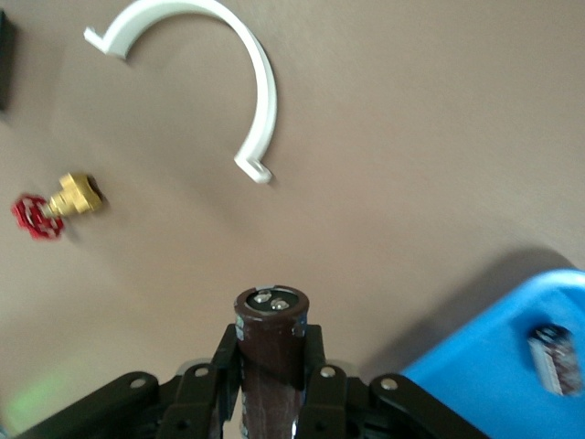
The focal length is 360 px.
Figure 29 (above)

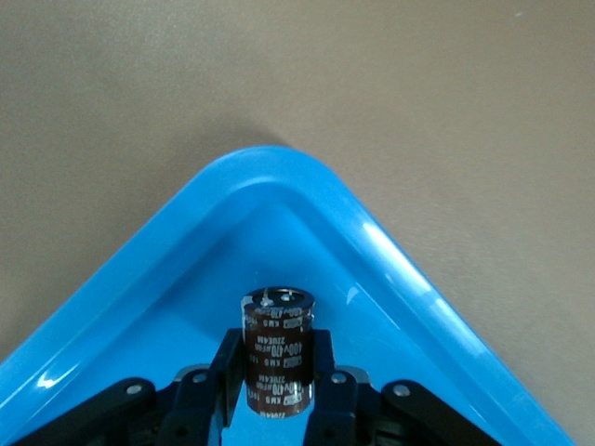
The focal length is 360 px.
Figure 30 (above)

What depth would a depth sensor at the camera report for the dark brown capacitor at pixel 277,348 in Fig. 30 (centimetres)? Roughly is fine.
14
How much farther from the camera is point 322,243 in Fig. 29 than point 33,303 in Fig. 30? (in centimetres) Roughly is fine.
15
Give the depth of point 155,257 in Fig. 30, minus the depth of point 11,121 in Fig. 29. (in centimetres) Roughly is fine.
-23
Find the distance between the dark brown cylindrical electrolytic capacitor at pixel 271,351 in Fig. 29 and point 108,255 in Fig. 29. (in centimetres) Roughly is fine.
31
